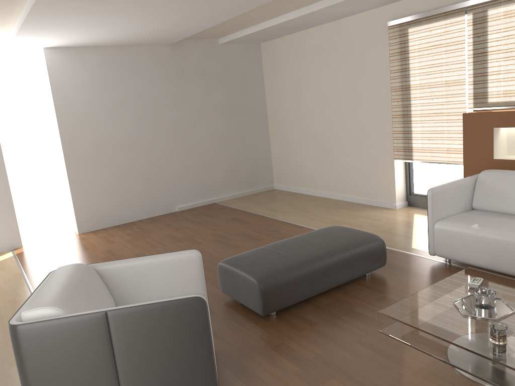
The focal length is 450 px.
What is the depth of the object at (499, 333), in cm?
211.9
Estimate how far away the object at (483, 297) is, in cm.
249.2
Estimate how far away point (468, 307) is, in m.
2.434
